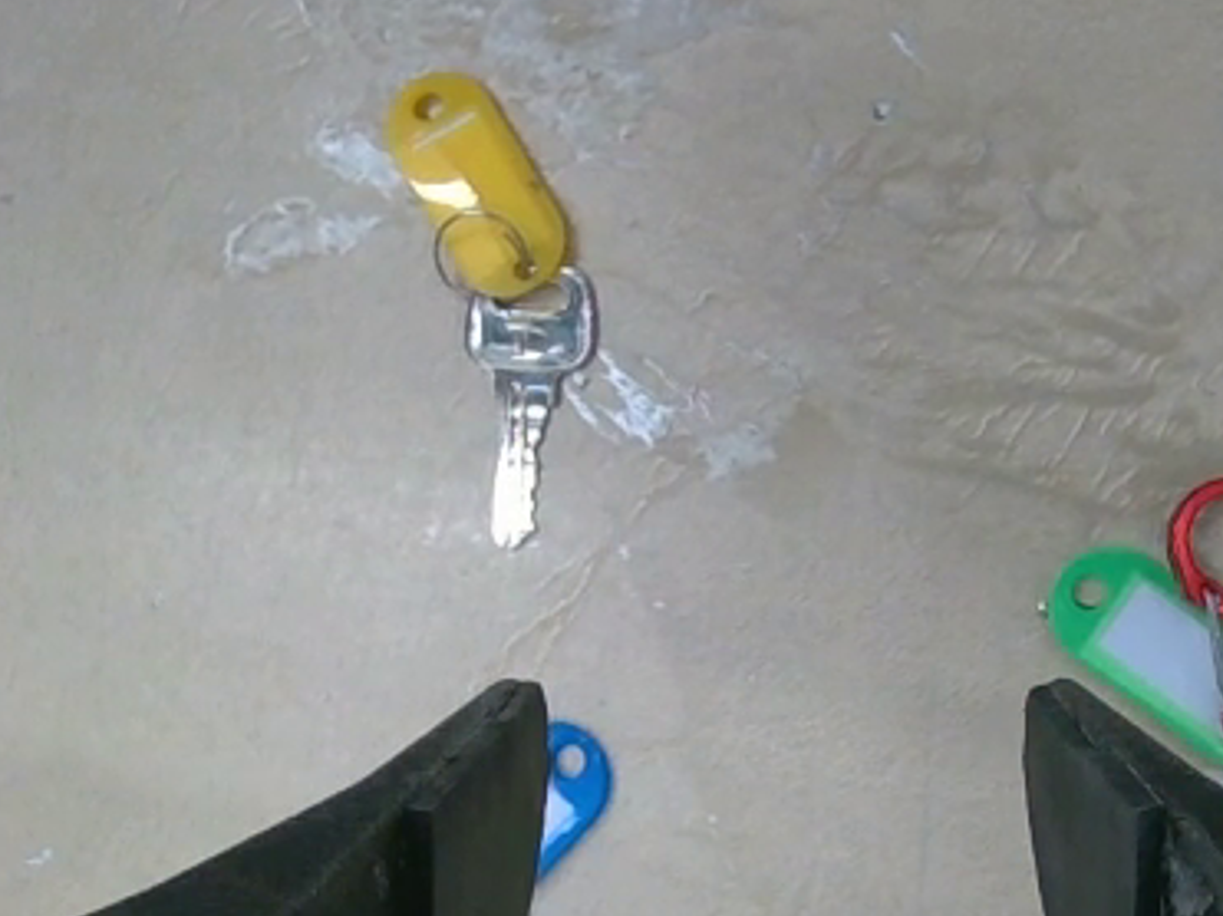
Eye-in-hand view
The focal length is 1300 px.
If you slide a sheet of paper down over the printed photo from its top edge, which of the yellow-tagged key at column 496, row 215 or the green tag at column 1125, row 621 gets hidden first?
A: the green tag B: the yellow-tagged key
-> B
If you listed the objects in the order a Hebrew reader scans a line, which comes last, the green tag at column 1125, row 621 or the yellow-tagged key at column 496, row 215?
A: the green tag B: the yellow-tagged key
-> B
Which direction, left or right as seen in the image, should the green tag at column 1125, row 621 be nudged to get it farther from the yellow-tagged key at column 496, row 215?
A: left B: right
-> B
